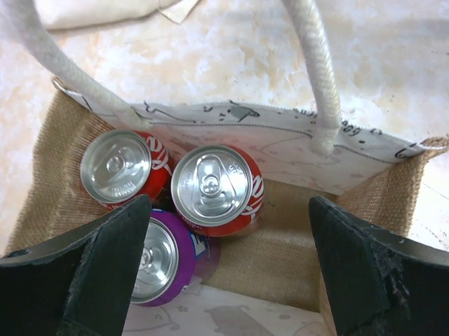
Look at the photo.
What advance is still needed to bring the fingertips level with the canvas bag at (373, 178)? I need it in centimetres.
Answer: 2.5 cm
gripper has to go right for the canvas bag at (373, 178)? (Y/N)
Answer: Y
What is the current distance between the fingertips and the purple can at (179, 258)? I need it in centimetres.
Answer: 5.6 cm
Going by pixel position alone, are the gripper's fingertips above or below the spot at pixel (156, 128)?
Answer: below
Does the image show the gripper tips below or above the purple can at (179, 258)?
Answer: above
